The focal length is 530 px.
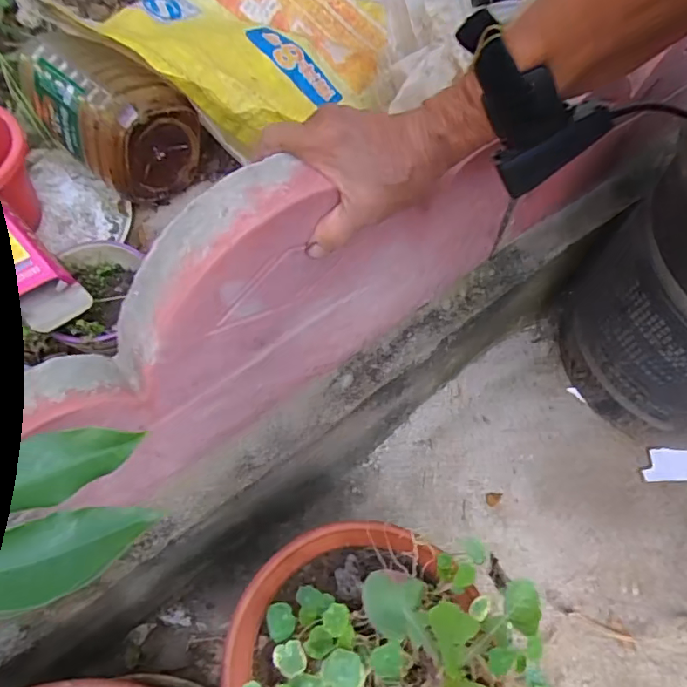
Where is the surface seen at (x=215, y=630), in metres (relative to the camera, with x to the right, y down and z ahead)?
(-0.132, 0.298, 0.553)

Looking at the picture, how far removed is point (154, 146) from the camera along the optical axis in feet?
2.46

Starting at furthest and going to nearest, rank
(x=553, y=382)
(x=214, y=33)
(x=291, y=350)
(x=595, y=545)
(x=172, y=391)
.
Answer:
(x=214, y=33), (x=553, y=382), (x=595, y=545), (x=291, y=350), (x=172, y=391)

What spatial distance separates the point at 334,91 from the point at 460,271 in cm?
45.8

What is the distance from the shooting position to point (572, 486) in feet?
2.10

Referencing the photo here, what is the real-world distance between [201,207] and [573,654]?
577 millimetres

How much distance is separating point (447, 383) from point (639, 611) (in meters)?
0.32

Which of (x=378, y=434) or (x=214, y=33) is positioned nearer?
(x=378, y=434)

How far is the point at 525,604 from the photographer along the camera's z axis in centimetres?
42.3

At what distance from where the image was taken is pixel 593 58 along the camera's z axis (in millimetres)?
265

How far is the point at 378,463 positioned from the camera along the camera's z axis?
63.6 cm

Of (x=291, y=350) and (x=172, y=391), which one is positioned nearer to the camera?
(x=172, y=391)

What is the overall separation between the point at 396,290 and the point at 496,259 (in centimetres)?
16.4

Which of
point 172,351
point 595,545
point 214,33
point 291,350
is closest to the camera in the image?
point 172,351

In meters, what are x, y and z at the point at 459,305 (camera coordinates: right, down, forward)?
(0.125, -0.041, 0.576)

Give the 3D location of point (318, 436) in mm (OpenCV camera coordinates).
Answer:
(-24, 92, 524)

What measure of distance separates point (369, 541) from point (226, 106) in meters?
0.59

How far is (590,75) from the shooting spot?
0.902 feet

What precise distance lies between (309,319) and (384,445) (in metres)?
0.27

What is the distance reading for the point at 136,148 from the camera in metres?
0.73

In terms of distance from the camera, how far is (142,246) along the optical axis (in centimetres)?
81.8

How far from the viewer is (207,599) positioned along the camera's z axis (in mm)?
564

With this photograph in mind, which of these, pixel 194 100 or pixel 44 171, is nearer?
pixel 194 100
